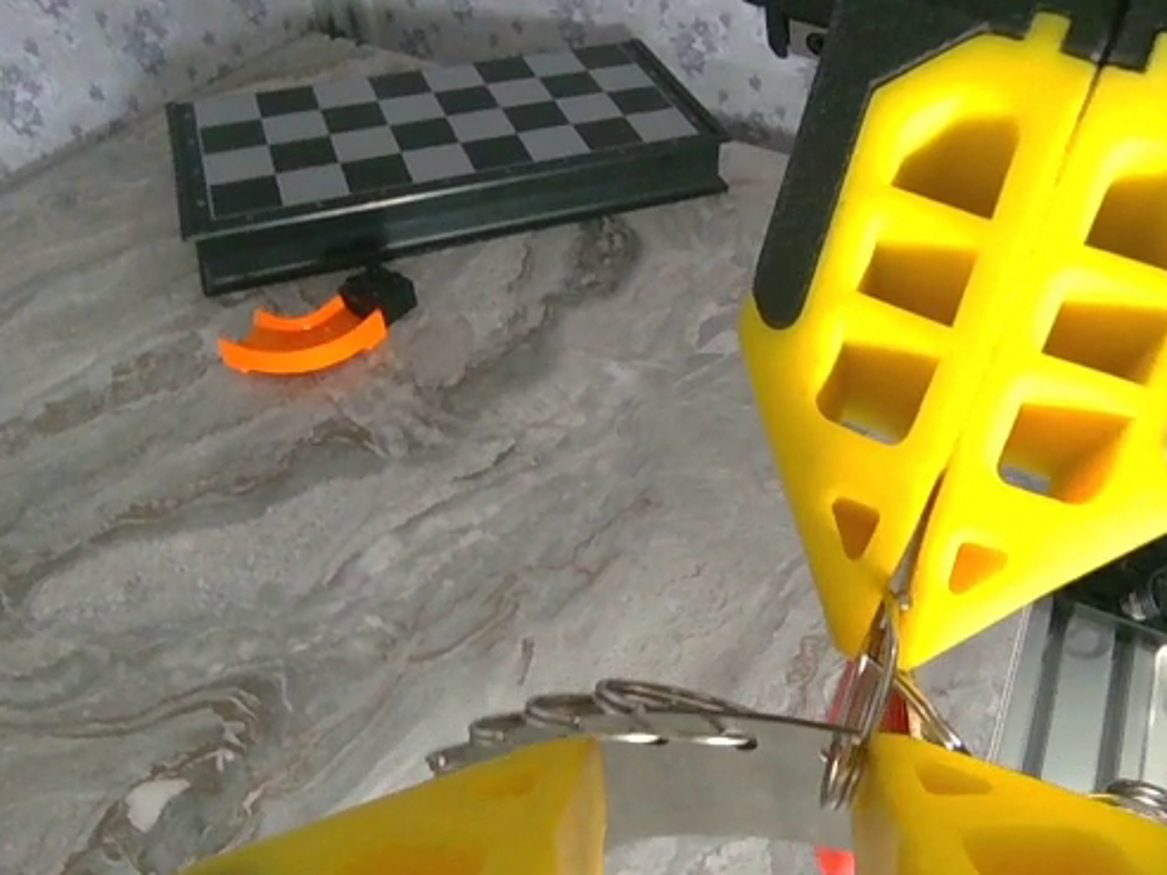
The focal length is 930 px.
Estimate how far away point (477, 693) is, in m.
0.390
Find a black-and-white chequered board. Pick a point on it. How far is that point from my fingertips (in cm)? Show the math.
Where the fingertips would meet: at (724, 790), depth ≈ 9.3 cm
Black-and-white chequered board: at (290, 152), depth ≈ 60.8 cm
Ahead = object depth - fingertip depth = 60.8 - 9.3 = 51.5 cm
Right of the fingertips ≈ -27.8 cm
Down from the fingertips ≈ -22.4 cm
Straight-line distance = √(ahead² + right² + down²) = √(51.5² + (-27.8)² + (-22.4)²) = 62.7 cm
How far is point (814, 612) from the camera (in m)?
0.429
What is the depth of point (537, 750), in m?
0.085
